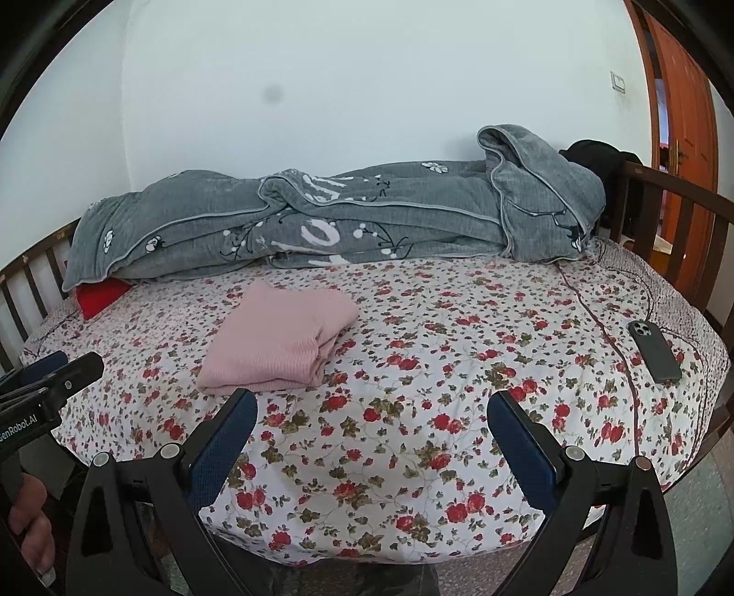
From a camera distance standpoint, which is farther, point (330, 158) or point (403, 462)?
point (330, 158)

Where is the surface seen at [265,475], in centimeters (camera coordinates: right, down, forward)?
(-11.4, 17.4, 25.2)

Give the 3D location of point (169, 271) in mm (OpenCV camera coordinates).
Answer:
(-620, -127, 697)

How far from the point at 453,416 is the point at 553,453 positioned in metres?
0.23

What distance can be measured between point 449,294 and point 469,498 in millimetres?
365

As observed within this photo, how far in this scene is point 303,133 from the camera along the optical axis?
0.82 m

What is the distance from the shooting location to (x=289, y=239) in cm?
65.9

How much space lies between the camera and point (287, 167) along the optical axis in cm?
88.6

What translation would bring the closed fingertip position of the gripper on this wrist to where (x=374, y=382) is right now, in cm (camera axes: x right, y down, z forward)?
(0.2, 4.6, 20.2)

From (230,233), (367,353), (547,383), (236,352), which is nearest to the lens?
(547,383)

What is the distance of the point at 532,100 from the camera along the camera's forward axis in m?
0.69

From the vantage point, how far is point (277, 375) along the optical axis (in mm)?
305

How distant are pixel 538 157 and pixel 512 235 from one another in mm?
236

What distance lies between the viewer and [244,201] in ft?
2.25

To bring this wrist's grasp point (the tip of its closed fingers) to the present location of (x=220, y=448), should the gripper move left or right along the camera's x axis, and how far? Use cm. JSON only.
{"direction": "left", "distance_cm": 5.2}

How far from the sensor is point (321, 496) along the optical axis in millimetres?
241

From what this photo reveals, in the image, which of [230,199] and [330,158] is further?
[330,158]

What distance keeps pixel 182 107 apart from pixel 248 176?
49.5 cm

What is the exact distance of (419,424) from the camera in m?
0.28

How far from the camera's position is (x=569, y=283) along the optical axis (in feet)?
1.70

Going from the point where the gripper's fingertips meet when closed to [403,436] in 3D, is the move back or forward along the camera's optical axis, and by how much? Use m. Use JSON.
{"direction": "forward", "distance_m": 0.144}

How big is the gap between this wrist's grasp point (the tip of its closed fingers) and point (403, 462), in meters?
0.17

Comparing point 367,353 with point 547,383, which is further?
point 367,353

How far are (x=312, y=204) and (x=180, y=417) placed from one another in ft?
1.88

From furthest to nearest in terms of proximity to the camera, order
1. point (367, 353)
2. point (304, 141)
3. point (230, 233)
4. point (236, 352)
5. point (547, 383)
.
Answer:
point (304, 141) > point (230, 233) > point (367, 353) > point (236, 352) > point (547, 383)

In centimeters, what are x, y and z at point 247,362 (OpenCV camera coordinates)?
(-14.8, 6.0, 31.0)

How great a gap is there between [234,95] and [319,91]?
340 millimetres
